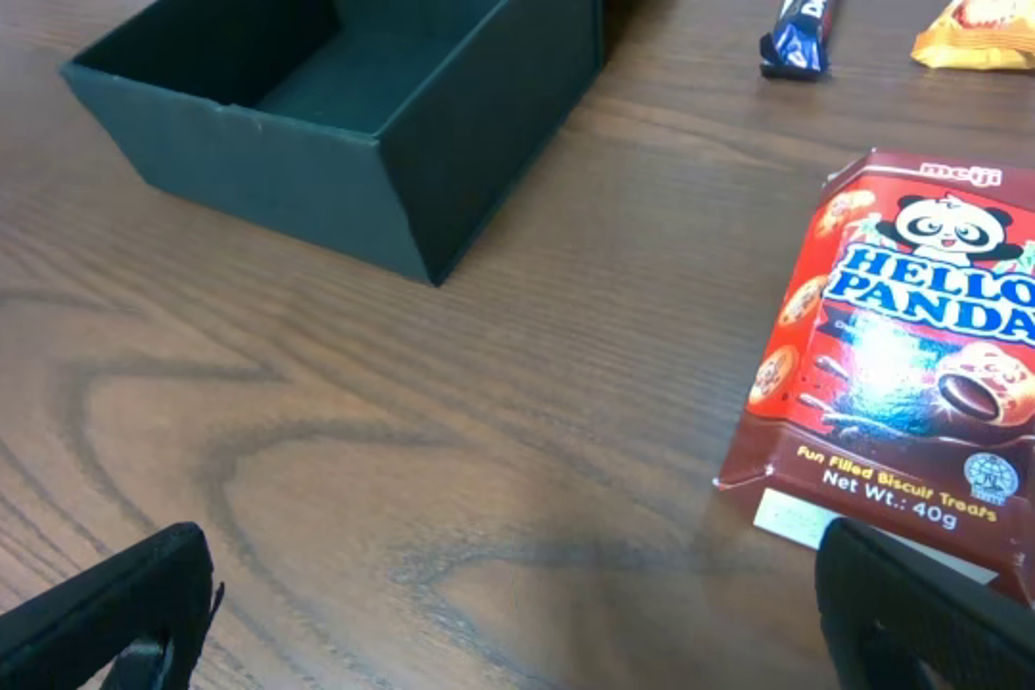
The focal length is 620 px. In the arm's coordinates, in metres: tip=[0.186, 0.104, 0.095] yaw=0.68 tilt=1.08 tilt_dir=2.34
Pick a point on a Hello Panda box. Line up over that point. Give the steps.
Hello Panda box: pixel (899, 418)
Where the gripper would land: (570, 682)
Error right in the image: about 0.095 m
Error up in the image: about 0.054 m
Image right, in the arm's axes = (cos(yaw), sin(yaw)) = (cos(0.68), sin(0.68)) = (0.778, 0.629)
Image up, in the arm's axes = (-sin(yaw), cos(yaw)) = (-0.629, 0.778)
Move = error right * image right + error up * image up = 0.095 * (0.778, 0.629) + 0.054 * (-0.629, 0.778) = (0.040, 0.102) m
Goal = tip + move = (0.186, 0.104) + (0.040, 0.102) = (0.226, 0.206) m
Distance to move = sqrt(0.040^2 + 0.102^2) = 0.110 m
Lined up before the move (within 0.02 m)? 0.110 >= 0.02, so no
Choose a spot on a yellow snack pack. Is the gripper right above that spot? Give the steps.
Yellow snack pack: pixel (989, 35)
Where the gripper would land: (570, 682)
Error right in the image: about 0.212 m
Error up in the image: about 0.257 m
Image right, in the arm's axes = (cos(yaw), sin(yaw)) = (cos(0.68), sin(0.68)) = (0.778, 0.629)
Image up, in the arm's axes = (-sin(yaw), cos(yaw)) = (-0.629, 0.778)
Move = error right * image right + error up * image up = 0.212 * (0.778, 0.629) + 0.257 * (-0.629, 0.778) = (0.003, 0.333) m
Goal = tip + move = (0.186, 0.104) + (0.003, 0.333) = (0.189, 0.437) m
Distance to move = sqrt(0.003^2 + 0.333^2) = 0.333 m
Lined up (within 0.02 m)? 0.333 >= 0.02, so no
